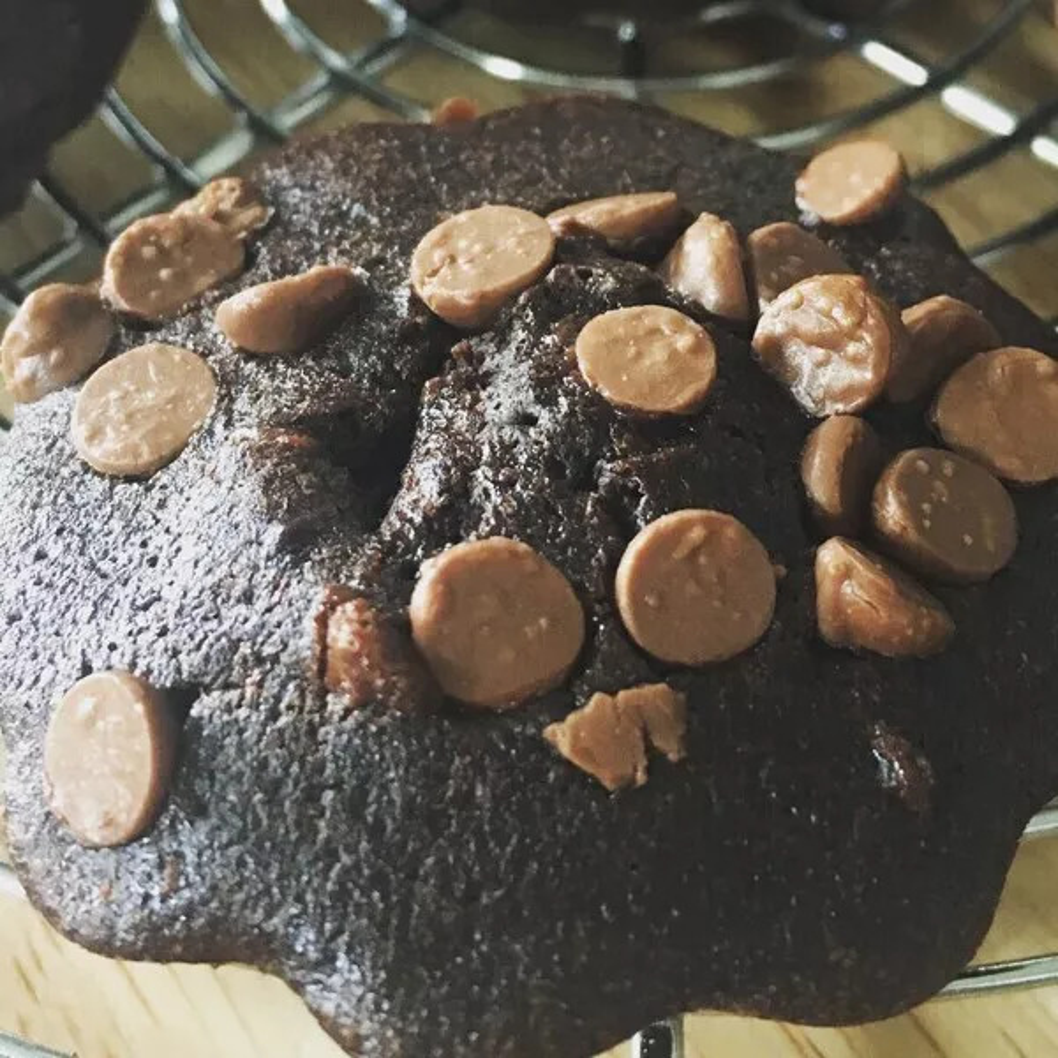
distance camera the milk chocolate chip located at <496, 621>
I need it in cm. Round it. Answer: 12 cm
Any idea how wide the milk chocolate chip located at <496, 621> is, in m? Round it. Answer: 0.01 m
